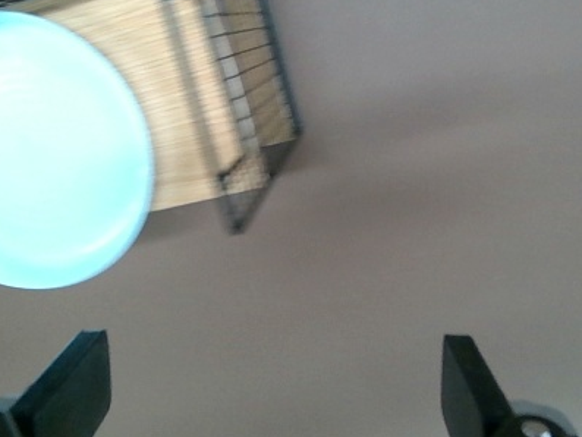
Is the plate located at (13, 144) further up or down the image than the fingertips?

The plate located at (13, 144) is further up in the image.

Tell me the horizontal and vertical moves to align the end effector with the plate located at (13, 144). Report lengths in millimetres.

The move is 191 mm to the left and 34 mm up.

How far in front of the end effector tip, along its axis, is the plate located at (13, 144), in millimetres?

I'd say 220 mm.

